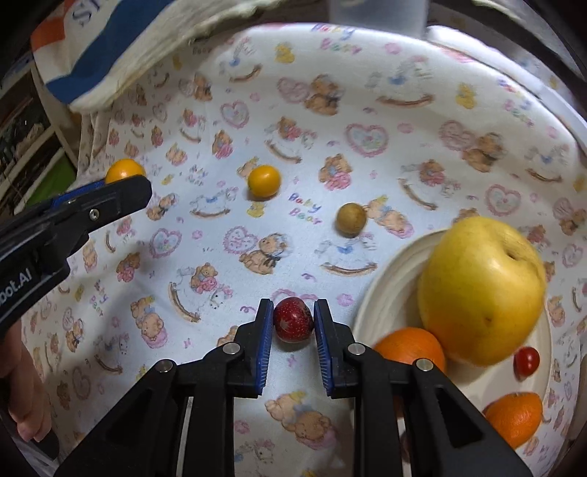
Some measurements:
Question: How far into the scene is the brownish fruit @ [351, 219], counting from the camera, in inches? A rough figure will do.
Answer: About 6 inches from the camera.

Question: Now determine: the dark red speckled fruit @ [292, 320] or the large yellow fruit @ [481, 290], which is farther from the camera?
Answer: My answer is the dark red speckled fruit.

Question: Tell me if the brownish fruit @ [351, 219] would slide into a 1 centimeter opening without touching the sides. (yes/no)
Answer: no

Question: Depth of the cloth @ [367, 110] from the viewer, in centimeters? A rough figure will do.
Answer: Maybe 14 centimeters.

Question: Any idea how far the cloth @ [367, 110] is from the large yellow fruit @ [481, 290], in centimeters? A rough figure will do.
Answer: I get 14 centimeters.

